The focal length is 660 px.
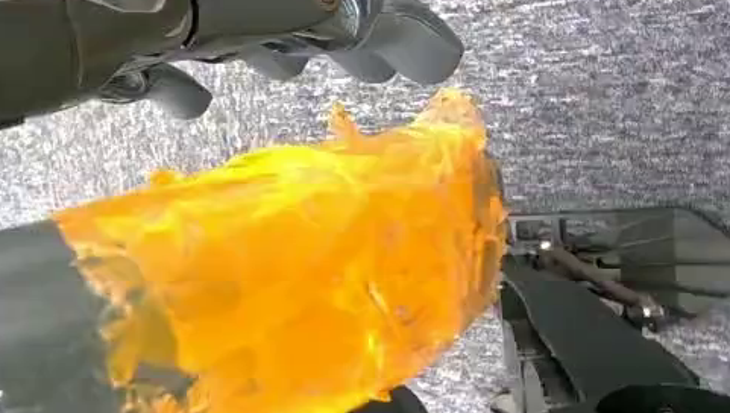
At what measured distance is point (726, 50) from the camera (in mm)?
492

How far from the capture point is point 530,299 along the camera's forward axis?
37.0 cm

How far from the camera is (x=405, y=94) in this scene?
0.614 metres

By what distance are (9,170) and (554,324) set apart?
0.845 meters

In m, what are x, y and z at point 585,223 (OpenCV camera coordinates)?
(0.171, 0.014, 0.543)

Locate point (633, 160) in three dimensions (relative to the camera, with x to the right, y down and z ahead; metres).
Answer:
(0.201, -0.034, 0.529)

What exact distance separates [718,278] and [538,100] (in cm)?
18.6

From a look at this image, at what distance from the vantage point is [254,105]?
0.685 meters

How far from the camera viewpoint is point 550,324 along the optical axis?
0.326 metres

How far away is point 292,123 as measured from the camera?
26.27 inches

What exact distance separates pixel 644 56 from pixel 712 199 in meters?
0.115

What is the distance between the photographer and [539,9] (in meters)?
0.547

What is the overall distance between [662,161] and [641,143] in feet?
0.066

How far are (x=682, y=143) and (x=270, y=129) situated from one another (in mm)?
369

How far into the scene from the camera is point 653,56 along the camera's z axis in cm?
51.3

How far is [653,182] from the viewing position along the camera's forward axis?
0.525 metres

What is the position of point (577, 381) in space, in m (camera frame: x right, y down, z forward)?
(0.077, 0.065, 0.251)

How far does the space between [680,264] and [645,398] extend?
31.4 cm
